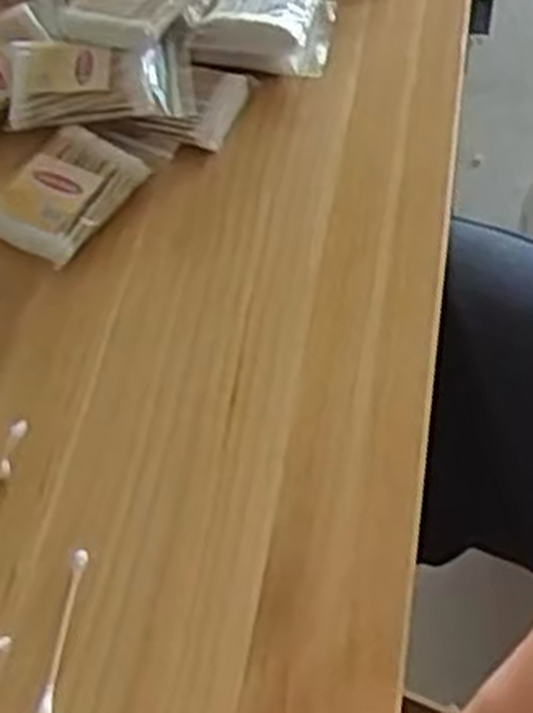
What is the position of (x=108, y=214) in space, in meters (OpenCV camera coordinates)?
(-0.079, -0.070, 0.551)

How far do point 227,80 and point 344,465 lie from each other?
0.24 meters

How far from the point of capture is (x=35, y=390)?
1.608ft

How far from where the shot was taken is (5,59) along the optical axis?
0.59 metres

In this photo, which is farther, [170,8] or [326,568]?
[170,8]

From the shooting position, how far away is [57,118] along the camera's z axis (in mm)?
571

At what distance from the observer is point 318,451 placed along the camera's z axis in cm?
46.7

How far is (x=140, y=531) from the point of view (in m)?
0.45

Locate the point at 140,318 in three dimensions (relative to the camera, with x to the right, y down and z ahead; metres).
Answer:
(-0.059, -0.017, 0.517)

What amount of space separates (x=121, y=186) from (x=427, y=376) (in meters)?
0.18

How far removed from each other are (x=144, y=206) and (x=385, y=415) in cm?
17.3

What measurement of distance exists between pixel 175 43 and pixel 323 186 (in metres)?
0.12

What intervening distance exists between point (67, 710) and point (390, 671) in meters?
0.12

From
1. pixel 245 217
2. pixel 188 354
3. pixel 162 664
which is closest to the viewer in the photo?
pixel 162 664

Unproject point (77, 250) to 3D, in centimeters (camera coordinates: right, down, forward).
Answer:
(-9.2, -5.1, 53.6)

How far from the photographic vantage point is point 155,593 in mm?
433

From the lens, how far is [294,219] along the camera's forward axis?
21.85 inches

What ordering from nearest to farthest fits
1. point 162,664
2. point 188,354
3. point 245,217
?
point 162,664, point 188,354, point 245,217

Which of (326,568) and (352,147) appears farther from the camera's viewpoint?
(352,147)

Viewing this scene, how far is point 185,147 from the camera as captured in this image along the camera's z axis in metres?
0.57

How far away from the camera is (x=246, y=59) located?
60.3 centimetres

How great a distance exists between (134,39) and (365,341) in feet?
0.69

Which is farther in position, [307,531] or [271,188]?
[271,188]
